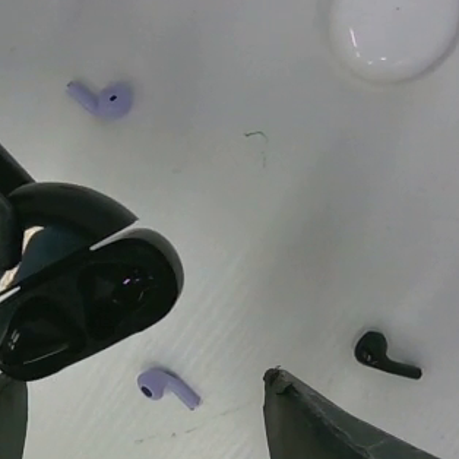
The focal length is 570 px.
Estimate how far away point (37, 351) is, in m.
0.125
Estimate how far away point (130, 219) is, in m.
0.106
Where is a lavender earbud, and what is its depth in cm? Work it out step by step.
Pixel: (157, 380)
Endpoints: (137, 378), (198, 395)
Size in the image = √((198 − 137)² + (395 − 378)²) = 63 px
Actual size ≈ 3.2 cm
Depth = focal length × actual size / size in the image = 570 × 3.2 / 63 = 29.0 cm
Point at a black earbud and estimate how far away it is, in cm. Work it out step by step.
Pixel: (372, 351)
Endpoints: (360, 338), (402, 377)
Size in the image = √((402 − 360)² + (377 − 338)²) = 57 px
Actual size ≈ 2.5 cm
Depth = focal length × actual size / size in the image = 570 × 2.5 / 57 = 25.0 cm
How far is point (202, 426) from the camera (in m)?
0.289
